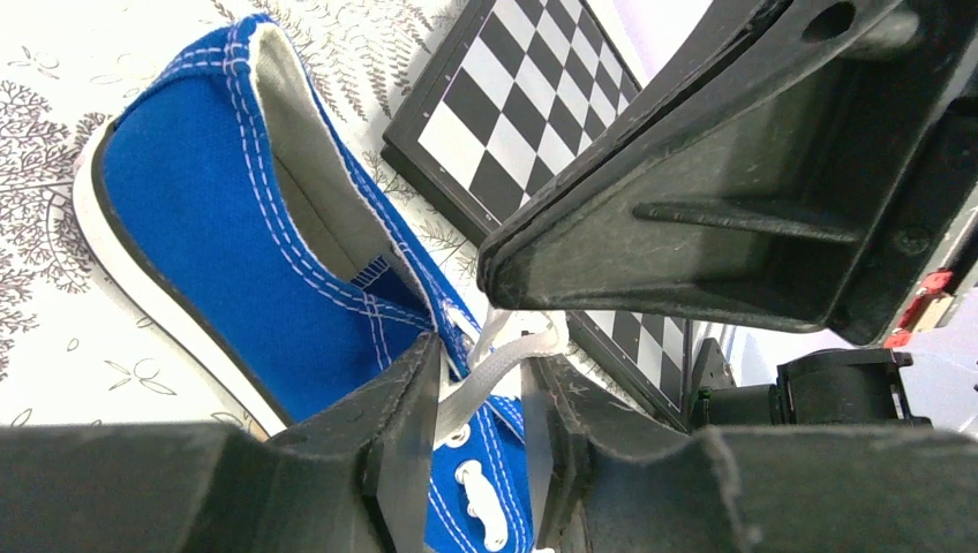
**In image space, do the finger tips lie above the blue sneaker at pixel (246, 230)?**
No

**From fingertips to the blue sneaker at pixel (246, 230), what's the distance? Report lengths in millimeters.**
About 72 mm

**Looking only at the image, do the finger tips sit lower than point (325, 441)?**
No

